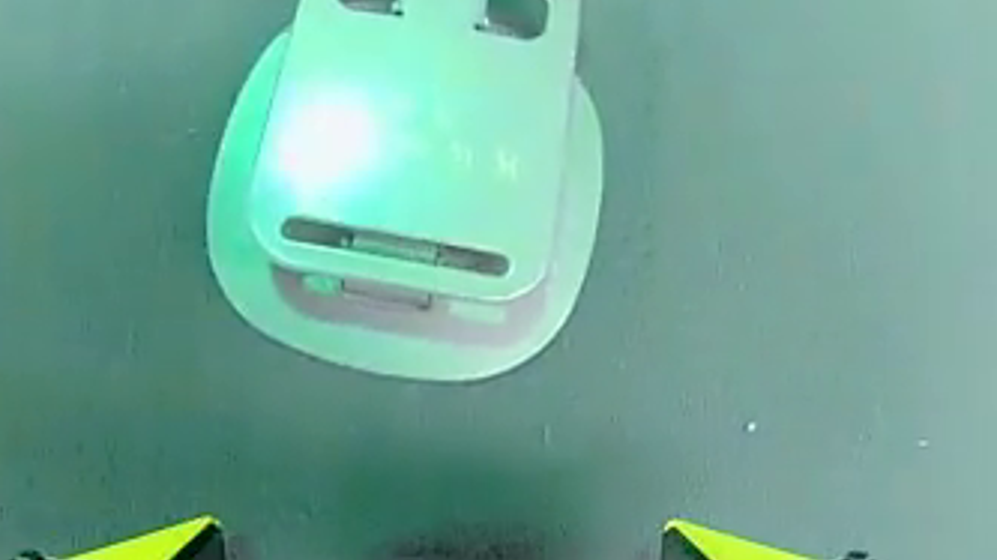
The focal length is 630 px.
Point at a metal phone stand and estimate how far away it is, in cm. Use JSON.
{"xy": [414, 154], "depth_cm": 11.4}
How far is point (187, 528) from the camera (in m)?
0.106
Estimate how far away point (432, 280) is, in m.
0.113
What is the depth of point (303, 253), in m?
0.111
